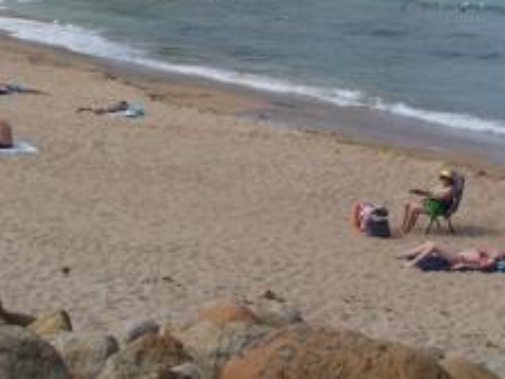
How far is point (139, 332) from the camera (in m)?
8.008
